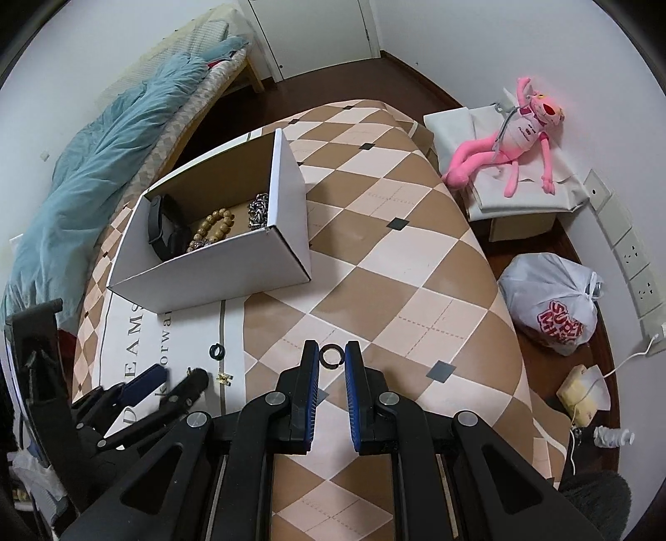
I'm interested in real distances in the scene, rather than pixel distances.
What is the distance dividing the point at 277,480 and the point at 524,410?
0.17 m

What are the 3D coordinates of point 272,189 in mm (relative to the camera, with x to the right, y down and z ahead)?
(-37, -59, 151)

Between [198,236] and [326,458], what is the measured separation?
0.24 m

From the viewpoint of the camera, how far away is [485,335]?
14.3 centimetres

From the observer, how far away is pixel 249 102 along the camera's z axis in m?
1.56

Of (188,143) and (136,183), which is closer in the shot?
(136,183)

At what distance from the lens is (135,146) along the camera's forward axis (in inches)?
17.34

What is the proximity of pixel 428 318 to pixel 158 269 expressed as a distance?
0.630ft

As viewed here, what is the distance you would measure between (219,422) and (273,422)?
0.02 m

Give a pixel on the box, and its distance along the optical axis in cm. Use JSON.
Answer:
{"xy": [207, 271], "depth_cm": 16.8}

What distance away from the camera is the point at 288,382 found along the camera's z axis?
3.41 inches

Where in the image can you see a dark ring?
[331,356]

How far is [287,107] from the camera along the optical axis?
131.2 cm

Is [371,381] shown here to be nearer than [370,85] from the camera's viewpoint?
Yes

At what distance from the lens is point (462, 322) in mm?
152

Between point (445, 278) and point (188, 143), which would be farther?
point (188, 143)

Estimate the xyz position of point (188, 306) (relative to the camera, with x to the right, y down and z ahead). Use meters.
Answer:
(-0.135, 0.023, 0.216)

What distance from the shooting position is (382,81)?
1244mm

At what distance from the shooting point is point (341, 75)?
1434 mm
